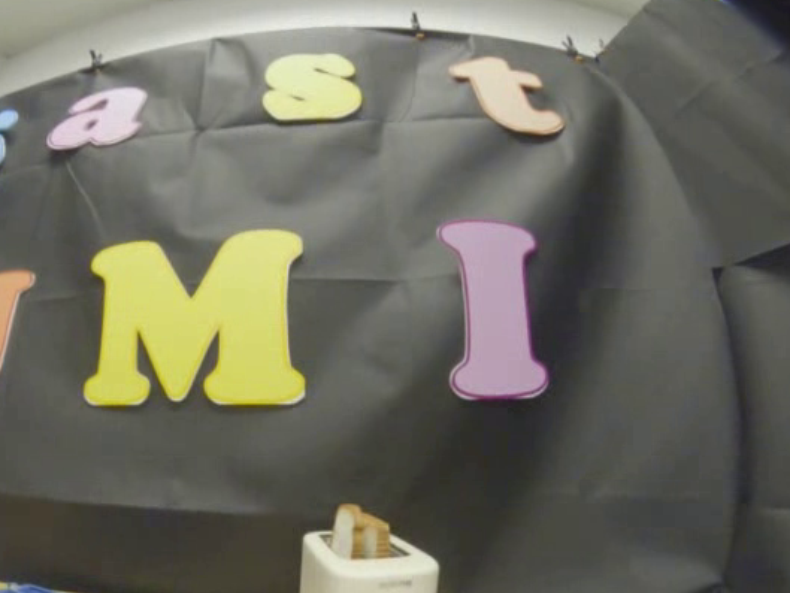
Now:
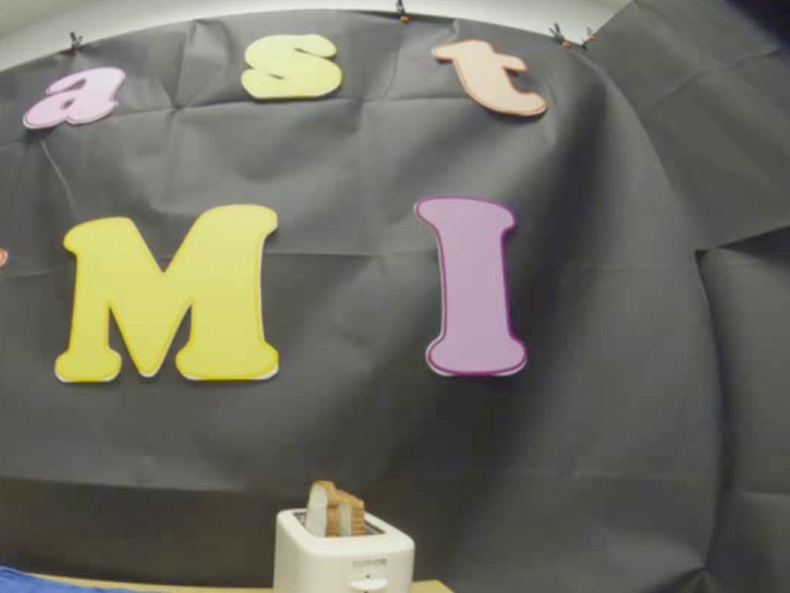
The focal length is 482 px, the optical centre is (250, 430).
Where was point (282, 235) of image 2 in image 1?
[308, 260]
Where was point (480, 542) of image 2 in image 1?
[502, 563]
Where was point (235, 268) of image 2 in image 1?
[261, 293]
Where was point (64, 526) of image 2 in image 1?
[93, 546]
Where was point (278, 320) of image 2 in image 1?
[304, 345]
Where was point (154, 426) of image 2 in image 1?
[183, 449]
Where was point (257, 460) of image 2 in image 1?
[284, 484]
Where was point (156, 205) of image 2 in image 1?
[181, 229]
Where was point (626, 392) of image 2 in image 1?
[645, 411]
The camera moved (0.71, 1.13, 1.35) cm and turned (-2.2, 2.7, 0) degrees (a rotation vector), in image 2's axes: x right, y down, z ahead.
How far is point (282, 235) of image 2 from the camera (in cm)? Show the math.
Same point in image 1: (308, 260)
Lens distortion: too large to triangulate
Depth by eye ~ 66.1 cm
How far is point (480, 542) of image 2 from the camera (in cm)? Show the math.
Same point in image 1: (502, 563)
Lens distortion: too large to triangulate
Depth by eye ~ 62.1 cm
